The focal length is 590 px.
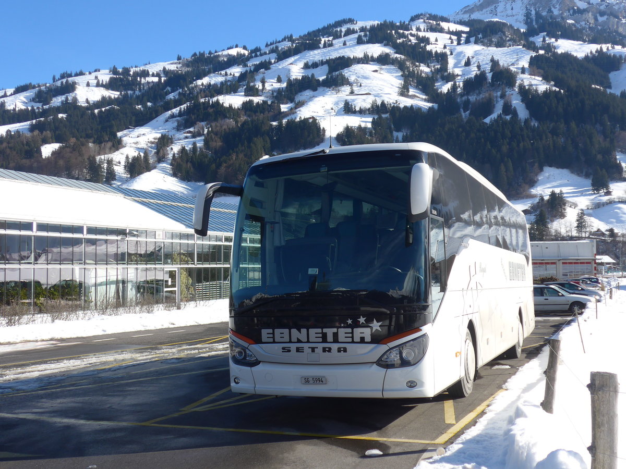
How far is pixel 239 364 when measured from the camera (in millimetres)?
6594

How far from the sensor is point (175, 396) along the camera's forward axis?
8.40m

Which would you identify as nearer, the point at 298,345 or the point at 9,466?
the point at 9,466

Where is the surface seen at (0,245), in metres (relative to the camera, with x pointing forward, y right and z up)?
(25.00, -13.20, -0.47)

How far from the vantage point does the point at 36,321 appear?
22.5m

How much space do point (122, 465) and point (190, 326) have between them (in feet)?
59.9

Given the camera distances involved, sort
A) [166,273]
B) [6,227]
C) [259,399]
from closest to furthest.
[259,399]
[6,227]
[166,273]

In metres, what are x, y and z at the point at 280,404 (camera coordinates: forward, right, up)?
(7.85, -0.43, -2.25)

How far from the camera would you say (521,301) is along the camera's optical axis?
491 inches

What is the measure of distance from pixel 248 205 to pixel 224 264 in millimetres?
31745

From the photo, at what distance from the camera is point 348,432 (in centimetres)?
630

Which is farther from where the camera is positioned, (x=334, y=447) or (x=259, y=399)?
(x=259, y=399)

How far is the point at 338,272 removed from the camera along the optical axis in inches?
247

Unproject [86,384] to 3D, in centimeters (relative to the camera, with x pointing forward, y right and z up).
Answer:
(949, -363, -241)

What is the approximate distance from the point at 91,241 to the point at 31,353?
1546cm

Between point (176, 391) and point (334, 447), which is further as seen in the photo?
point (176, 391)

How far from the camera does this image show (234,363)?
21.9ft

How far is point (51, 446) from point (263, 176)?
3698 mm

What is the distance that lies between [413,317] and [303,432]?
1.72m

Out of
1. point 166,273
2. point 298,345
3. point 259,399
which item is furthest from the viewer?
point 166,273

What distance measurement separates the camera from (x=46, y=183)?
109ft

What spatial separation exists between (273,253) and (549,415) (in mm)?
3278

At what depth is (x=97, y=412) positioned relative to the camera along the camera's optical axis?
7.45 metres
